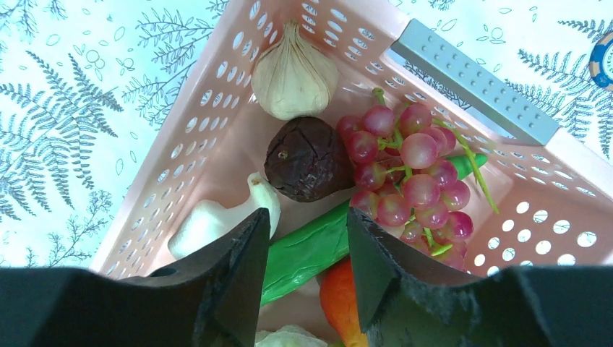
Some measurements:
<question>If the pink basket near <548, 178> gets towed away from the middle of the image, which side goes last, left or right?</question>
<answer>left</answer>
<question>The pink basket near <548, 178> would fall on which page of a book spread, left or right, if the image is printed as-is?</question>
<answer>right</answer>
